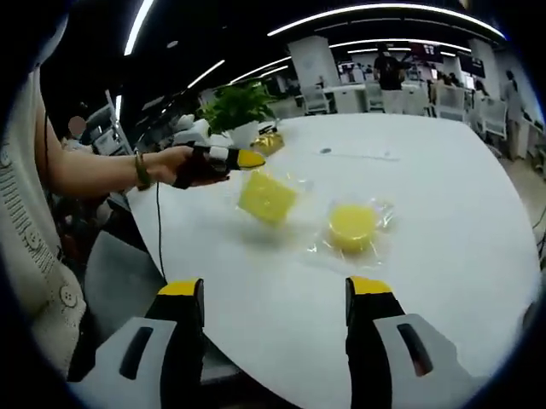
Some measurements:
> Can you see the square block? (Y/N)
Y
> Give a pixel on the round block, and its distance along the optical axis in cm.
352,227, 25.6 cm
